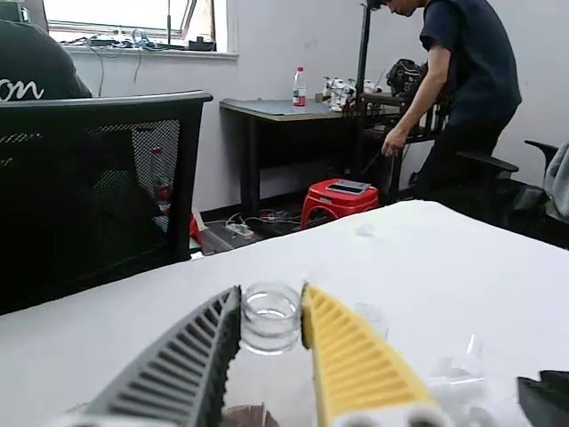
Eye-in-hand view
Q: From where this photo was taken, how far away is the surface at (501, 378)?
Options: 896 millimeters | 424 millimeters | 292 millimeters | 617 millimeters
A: 292 millimeters
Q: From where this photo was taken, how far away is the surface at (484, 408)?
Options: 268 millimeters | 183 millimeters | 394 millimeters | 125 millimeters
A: 268 millimeters
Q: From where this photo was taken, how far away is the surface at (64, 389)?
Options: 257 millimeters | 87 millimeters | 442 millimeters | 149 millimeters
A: 257 millimeters
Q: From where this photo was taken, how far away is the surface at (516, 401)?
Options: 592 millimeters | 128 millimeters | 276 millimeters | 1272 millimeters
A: 276 millimeters
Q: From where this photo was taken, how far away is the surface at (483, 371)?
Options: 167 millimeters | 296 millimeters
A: 296 millimeters
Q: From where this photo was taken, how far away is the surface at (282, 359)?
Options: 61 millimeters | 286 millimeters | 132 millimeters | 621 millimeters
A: 286 millimeters
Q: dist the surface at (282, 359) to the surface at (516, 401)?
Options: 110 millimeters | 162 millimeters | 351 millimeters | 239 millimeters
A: 162 millimeters
